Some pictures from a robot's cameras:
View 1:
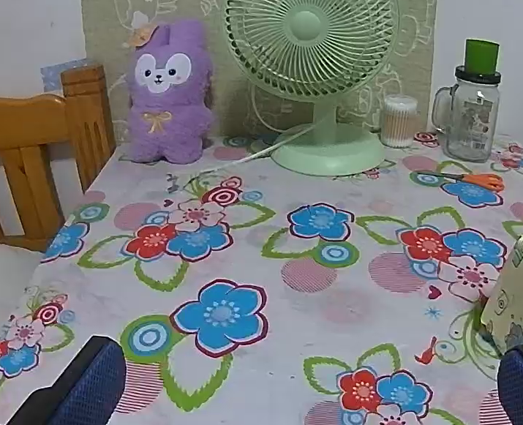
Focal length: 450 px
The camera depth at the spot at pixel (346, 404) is 29.4 cm.
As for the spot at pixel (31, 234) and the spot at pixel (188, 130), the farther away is the spot at pixel (31, 234).
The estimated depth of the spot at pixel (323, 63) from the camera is 50.6 cm.
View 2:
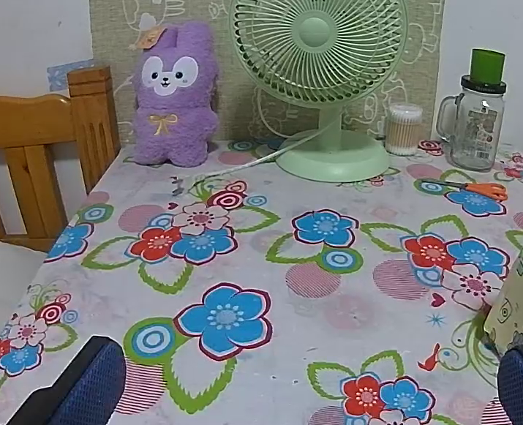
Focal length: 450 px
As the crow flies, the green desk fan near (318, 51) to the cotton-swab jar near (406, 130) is 25.4 cm.
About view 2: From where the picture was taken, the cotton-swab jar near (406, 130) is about 68.1 cm away.
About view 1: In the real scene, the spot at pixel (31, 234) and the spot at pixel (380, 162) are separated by 68.2 cm, point to point.
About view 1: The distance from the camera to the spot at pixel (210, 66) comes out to 66.1 cm.
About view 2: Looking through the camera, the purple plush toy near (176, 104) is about 63.9 cm away.
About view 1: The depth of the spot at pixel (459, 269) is 41.6 cm.
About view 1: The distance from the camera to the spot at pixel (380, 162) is 64.2 cm.
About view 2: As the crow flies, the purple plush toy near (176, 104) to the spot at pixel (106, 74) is 15.4 cm.
